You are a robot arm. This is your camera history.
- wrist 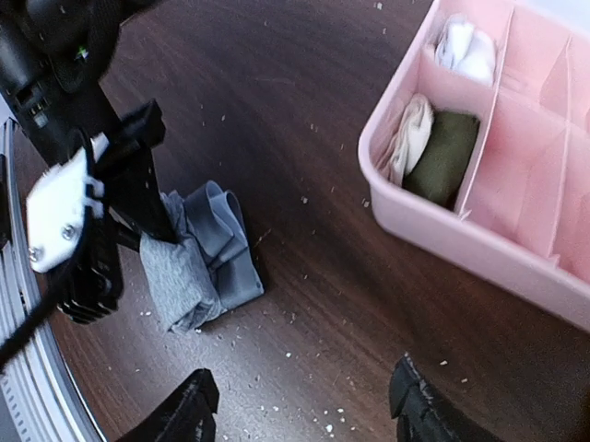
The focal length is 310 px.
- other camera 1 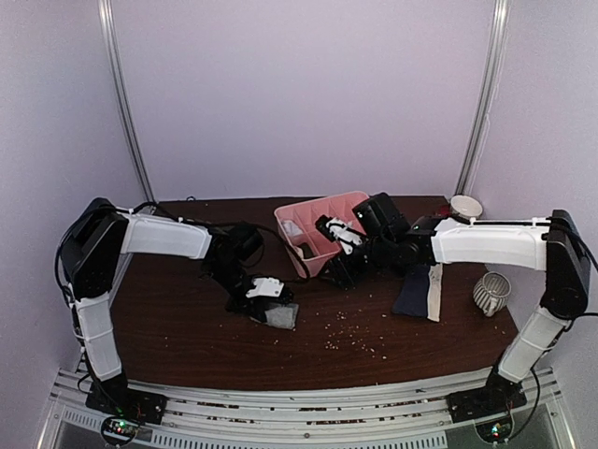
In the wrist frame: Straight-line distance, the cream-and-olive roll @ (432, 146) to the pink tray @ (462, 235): 0.070 metres.
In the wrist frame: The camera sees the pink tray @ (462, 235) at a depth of 0.146 metres.
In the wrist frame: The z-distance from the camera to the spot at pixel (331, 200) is 0.240 metres.
